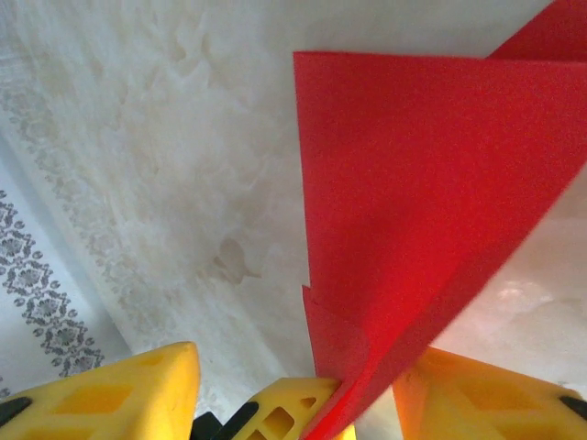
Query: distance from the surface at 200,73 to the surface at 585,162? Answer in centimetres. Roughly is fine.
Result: about 14 cm
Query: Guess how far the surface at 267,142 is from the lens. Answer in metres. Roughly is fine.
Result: about 0.14 m
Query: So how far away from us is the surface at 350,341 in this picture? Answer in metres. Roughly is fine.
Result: about 0.15 m
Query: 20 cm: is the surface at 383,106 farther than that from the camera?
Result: nope
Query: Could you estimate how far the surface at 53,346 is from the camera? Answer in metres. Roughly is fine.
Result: about 0.61 m
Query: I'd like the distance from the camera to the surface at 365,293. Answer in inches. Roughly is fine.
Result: about 5 in
